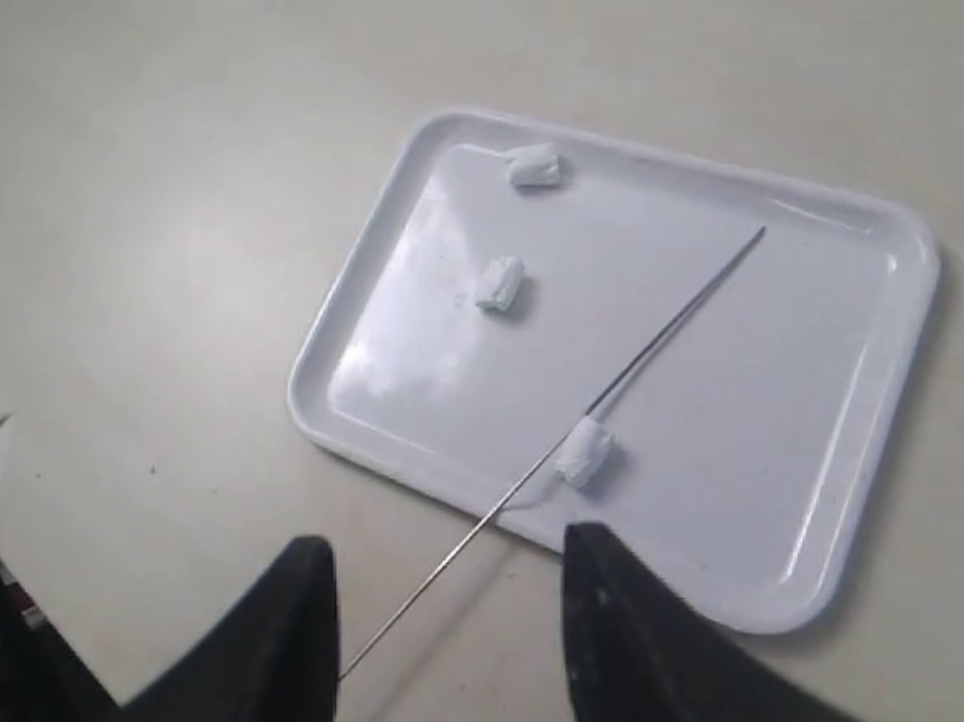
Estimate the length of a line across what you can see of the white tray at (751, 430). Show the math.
Actual span ~ 26.6 cm
Edge pixels: (347, 261), (885, 440)
Span in the image = sqrt((885 - 347)**2 + (440 - 261)**2) = 567 px
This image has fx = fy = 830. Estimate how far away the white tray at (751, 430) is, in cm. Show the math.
Depth = focal length * actual span / span in the image = 830 * 26.6 / 567 = 38.9 cm
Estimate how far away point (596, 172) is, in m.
0.43
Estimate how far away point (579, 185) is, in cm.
42.8
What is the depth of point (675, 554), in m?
0.35
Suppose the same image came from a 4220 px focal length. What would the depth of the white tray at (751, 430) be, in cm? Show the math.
Depth = focal length * actual span / span in the image = 4220 * 26.6 / 567 = 198.0 cm
